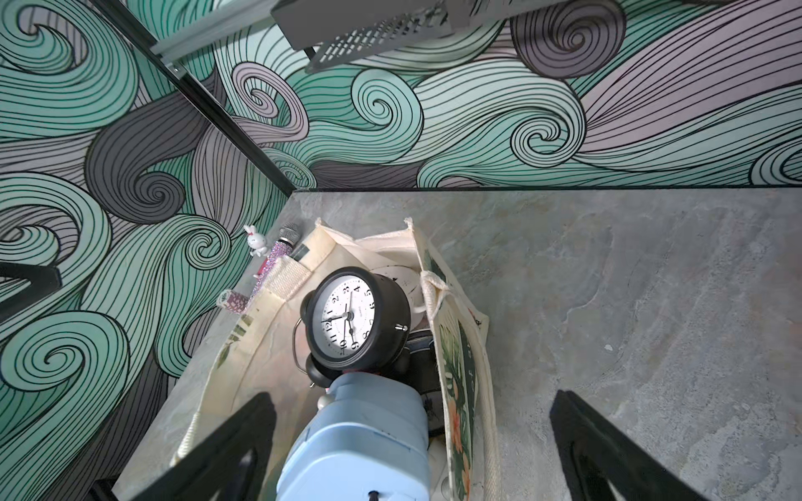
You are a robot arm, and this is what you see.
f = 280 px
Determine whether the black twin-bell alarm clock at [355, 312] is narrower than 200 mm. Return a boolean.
True
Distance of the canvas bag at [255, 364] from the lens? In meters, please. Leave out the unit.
0.278
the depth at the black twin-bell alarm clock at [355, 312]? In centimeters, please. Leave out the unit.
24.2
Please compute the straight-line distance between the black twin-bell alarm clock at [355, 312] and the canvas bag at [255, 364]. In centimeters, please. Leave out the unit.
12.6
